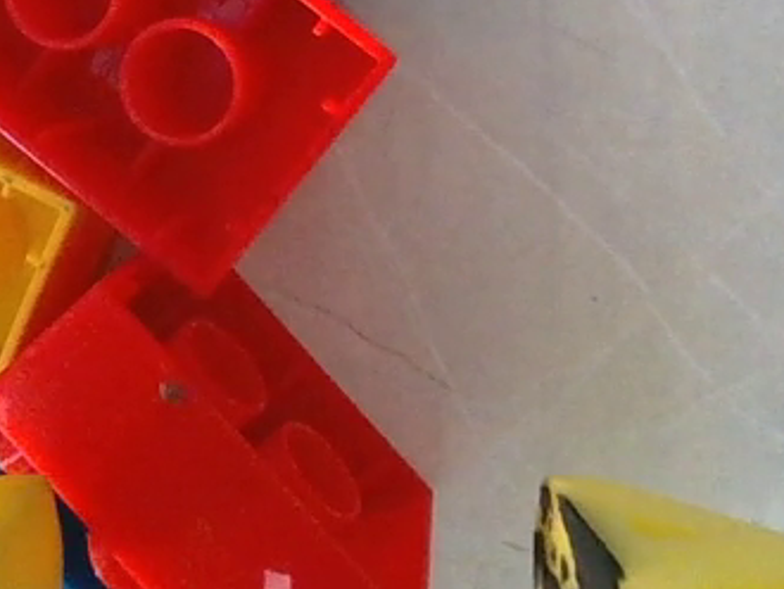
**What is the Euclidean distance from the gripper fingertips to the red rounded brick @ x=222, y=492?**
9 mm

